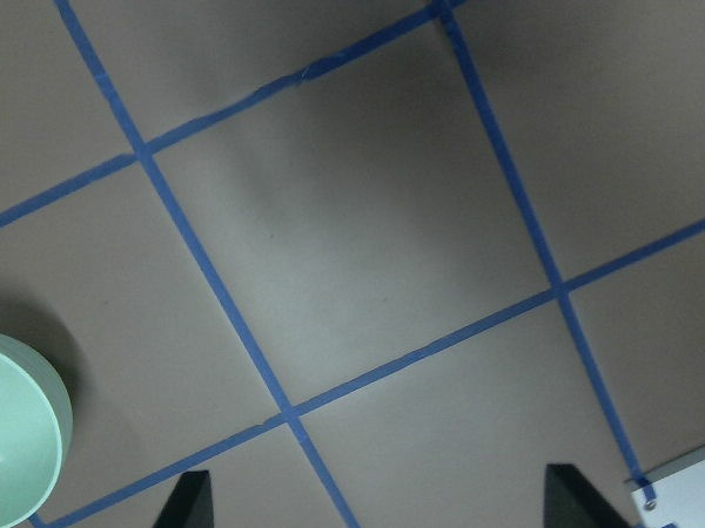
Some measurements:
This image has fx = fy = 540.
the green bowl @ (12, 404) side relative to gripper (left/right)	left
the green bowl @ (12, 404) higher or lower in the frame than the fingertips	higher
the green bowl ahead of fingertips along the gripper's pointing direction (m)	0.26
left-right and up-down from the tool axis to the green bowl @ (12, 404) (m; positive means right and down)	(-0.27, 0.07)
